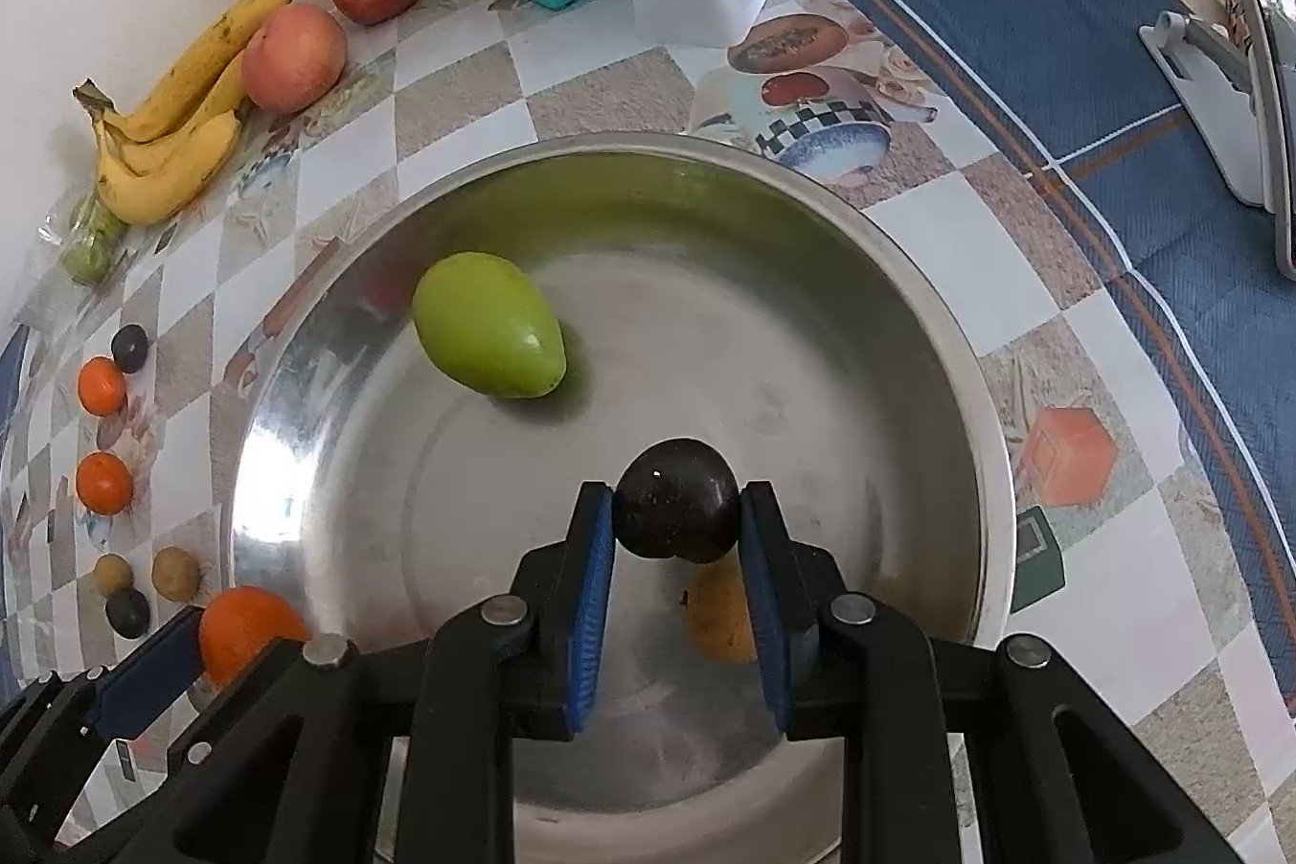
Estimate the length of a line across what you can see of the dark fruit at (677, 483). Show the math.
True span ≈ 2.5 cm
Edges: (671, 558), (681, 438)
Apparent span = √((681 − 671)² + (558 − 438)²) = 120 px
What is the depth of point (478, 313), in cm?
16.1
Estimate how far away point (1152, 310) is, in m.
0.14
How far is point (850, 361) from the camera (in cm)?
15.5
